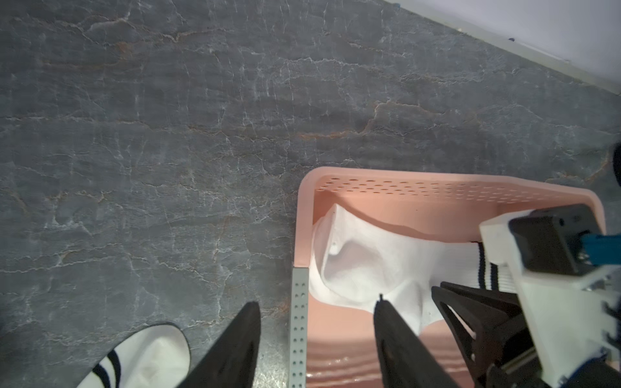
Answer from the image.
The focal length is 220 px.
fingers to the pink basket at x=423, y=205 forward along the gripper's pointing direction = 16.2 centimeters
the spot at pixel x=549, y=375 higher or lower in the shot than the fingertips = lower
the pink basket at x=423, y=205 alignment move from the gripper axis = right: 13.2 centimeters, then down: 4.3 centimeters
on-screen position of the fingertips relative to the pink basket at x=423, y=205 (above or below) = below
